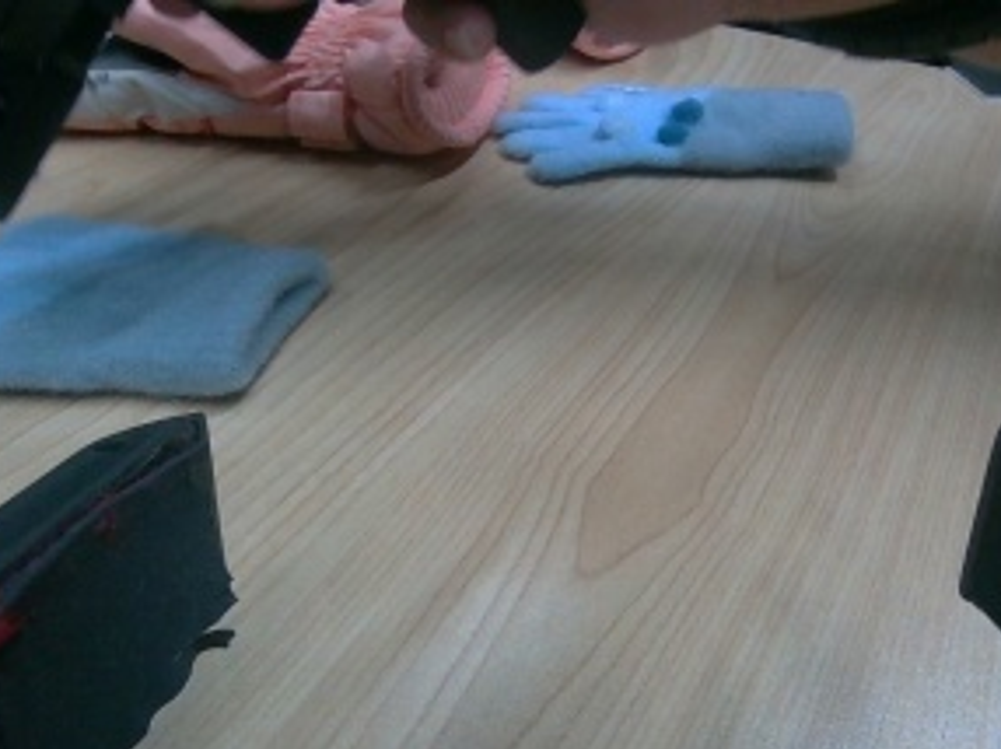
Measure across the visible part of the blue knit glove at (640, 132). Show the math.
Real size: about 13.1 cm
Opposite edges: (502, 139), (852, 122)
Size in pixels = sqrt((852 - 502)^2 + (139 - 122)^2) = 350 px
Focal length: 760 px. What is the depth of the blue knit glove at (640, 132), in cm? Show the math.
Distance = focal length * real size / size in pixels = 760 * 13.1 / 350 = 28.4 cm
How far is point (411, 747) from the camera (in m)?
0.121
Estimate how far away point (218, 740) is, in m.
0.122
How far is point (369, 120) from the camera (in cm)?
26.3
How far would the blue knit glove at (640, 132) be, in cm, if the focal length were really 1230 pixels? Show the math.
Distance = focal length * real size / size in pixels = 1230 * 13.1 / 350 = 46.0 cm
